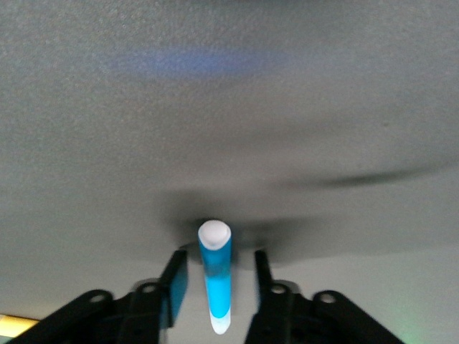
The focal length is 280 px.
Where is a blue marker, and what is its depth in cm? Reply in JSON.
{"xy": [214, 233], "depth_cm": 12.7}
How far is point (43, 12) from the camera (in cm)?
7.1
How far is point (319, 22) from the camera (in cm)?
6.9
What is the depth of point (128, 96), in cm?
8.6
